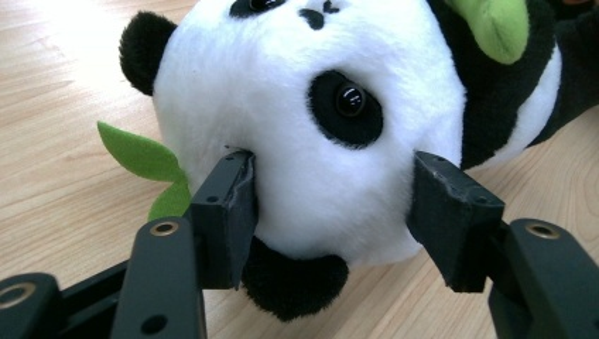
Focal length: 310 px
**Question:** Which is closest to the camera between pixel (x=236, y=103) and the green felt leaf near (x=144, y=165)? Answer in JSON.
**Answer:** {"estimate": "pixel (x=236, y=103)"}

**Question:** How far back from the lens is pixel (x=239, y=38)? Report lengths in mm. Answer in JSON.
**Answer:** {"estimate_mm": 94}

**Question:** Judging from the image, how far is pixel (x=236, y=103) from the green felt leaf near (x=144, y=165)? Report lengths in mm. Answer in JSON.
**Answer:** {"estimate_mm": 59}

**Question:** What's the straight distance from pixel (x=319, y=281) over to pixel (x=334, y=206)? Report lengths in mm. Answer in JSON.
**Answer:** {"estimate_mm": 27}

